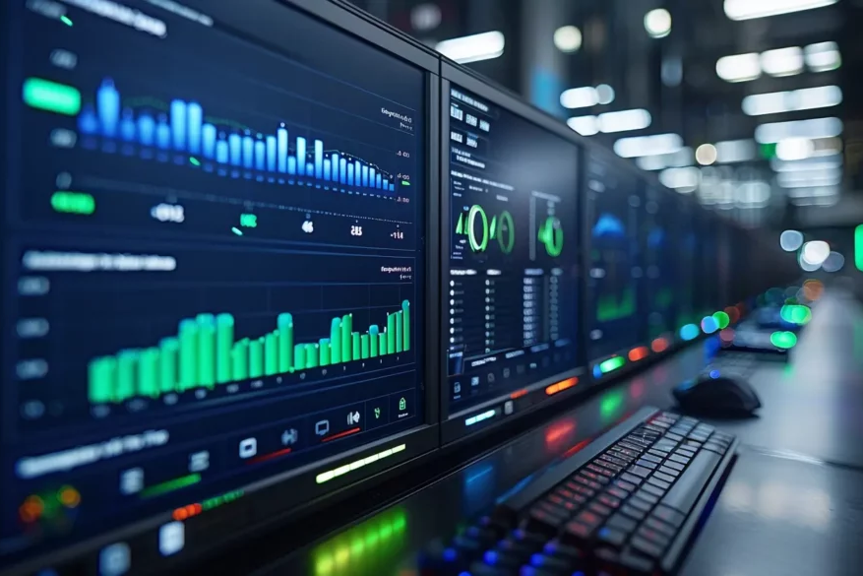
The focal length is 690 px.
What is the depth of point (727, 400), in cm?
83.7
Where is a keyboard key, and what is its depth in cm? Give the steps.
Location: (692, 482)
Edge pixels: (673, 507), (713, 453)
Apparent span = sqrt((713 - 673)^2 + (507 - 453)^2) = 67 px
Actual span ≈ 5.3 cm
Depth = focal length * actual span / apparent span = 690 * 5.3 / 67 = 54.6 cm
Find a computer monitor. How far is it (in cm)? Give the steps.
Location: (507, 254)
Edge pixels: (504, 94), (507, 417)
Apparent span = sqrt((507 - 504)^2 + (417 - 94)^2) = 323 px
Actual span ≈ 31.2 cm
Depth = focal length * actual span / apparent span = 690 * 31.2 / 323 = 66.7 cm
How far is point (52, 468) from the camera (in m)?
0.327
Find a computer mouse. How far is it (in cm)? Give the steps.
Location: (717, 396)
Edge pixels: (672, 393), (758, 398)
Apparent span = sqrt((758 - 672)^2 + (398 - 393)^2) = 86 px
Actual span ≈ 10.6 cm
Depth = focal length * actual span / apparent span = 690 * 10.6 / 86 = 85.0 cm
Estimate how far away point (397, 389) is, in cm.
52.4
